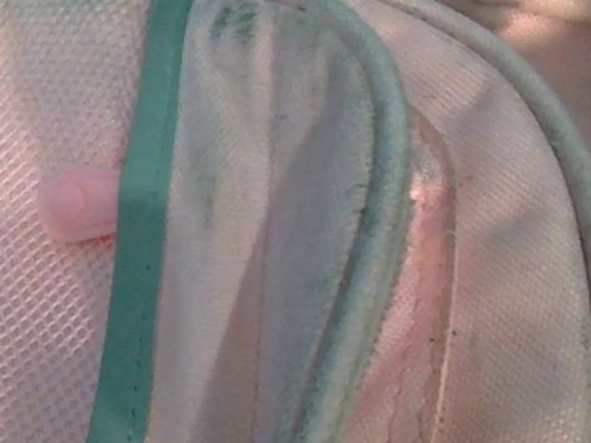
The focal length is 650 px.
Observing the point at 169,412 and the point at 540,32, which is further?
the point at 540,32

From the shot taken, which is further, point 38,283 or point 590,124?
point 590,124

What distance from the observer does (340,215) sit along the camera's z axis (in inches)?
3.63

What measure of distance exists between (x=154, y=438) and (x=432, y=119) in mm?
72

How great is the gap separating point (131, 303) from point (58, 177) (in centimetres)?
2.7

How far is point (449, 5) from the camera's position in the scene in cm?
13.8

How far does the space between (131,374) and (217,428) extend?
0.054 ft

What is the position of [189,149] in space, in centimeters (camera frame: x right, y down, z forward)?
(-1.8, -1.2, 11.2)

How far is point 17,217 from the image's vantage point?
112 mm

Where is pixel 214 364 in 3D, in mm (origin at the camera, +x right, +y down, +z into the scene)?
(-13, 23, 100)

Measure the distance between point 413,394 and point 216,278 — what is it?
0.037 metres

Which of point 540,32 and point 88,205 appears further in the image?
point 540,32

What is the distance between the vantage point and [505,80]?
0.121 m

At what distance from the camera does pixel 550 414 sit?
0.094 metres

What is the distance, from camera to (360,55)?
0.356 feet

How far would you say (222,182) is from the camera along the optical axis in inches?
4.36

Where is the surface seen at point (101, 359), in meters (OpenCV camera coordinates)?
(-0.031, 0.022, 0.102)

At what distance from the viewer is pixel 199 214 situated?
10.9 centimetres

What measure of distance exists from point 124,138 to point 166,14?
0.086 ft

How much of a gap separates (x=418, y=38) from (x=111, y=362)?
8.1 centimetres

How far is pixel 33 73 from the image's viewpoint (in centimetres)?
12.2
